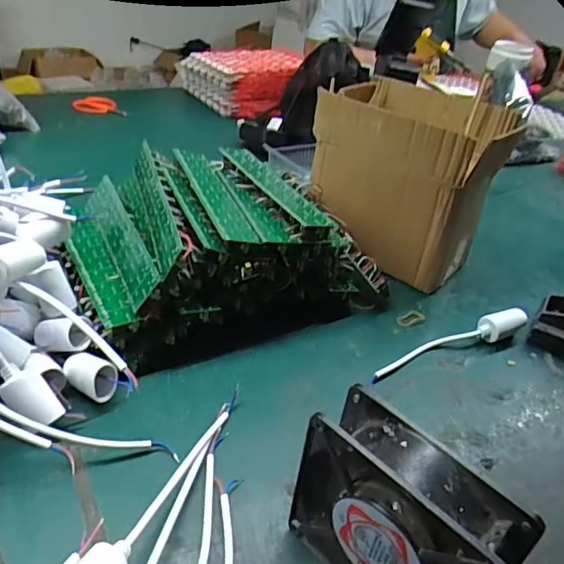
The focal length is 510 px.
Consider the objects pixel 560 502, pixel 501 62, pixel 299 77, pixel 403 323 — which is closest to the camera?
pixel 560 502

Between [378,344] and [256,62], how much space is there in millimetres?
788

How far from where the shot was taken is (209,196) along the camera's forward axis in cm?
51.5

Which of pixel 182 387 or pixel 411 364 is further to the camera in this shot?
pixel 411 364

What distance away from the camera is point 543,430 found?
0.448 metres

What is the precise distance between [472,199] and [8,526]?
544 mm

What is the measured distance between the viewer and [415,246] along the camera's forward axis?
57.7 cm

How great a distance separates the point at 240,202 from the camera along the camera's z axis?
525 millimetres

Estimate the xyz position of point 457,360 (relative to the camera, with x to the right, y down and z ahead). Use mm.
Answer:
(176, 79, 515)

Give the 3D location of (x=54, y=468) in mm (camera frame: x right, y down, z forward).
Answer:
(-163, 134, 368)

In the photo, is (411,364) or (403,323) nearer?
(411,364)

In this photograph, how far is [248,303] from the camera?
1.715 feet

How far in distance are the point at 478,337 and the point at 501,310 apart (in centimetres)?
4.7

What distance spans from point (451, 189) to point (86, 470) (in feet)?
1.388

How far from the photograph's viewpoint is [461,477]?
0.864 feet

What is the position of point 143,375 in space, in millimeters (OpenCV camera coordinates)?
(-123, 83, 455)

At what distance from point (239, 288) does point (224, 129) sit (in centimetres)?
70.5

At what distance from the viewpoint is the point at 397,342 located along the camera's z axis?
1.702 ft

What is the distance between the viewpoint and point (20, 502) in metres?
0.347

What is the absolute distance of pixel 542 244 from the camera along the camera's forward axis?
0.763m

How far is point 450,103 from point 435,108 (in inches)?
0.82

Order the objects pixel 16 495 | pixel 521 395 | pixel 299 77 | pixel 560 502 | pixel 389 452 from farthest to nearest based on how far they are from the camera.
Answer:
pixel 299 77, pixel 521 395, pixel 560 502, pixel 16 495, pixel 389 452

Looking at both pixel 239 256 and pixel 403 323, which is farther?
pixel 403 323
